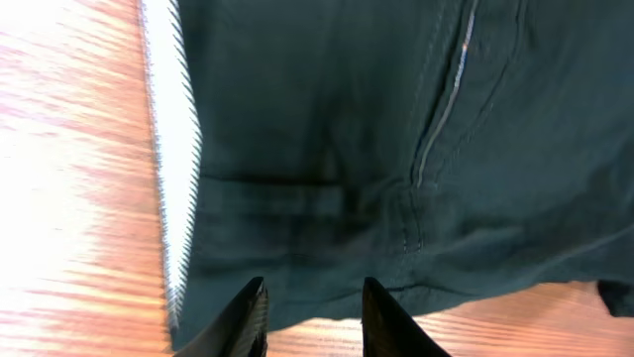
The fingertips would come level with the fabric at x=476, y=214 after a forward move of 102 millimetres.
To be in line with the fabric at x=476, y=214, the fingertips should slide 102 millimetres to the right.
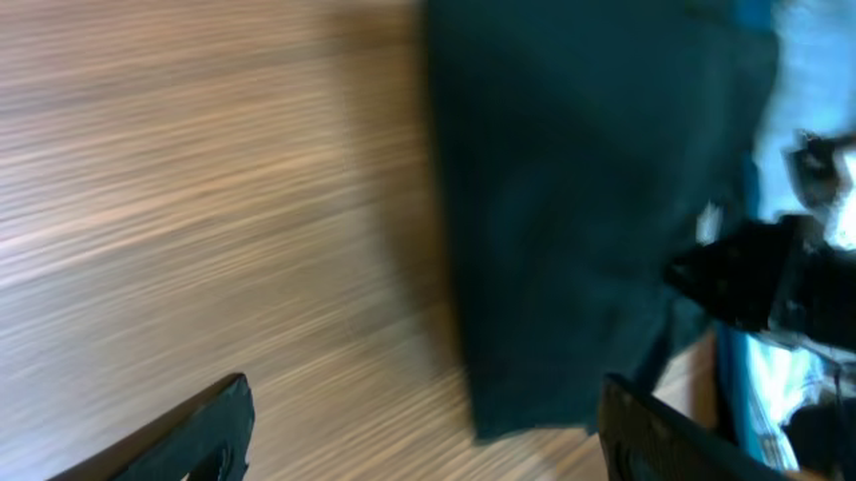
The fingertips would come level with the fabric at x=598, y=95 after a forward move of 212 millimetres.
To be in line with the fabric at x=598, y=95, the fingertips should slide 106 millimetres to the right.
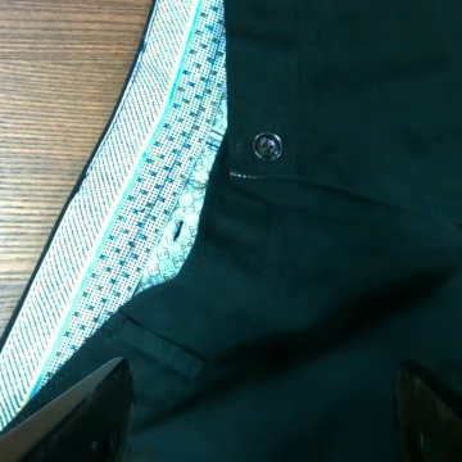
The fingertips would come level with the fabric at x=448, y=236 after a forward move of 144 millimetres.
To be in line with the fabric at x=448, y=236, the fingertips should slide 105 millimetres to the right.
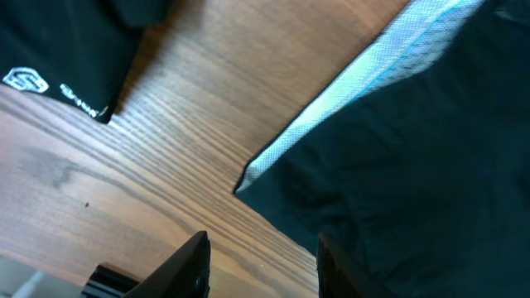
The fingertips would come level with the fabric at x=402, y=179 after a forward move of 133 millimetres.
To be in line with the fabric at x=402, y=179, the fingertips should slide 123 millimetres to the right.
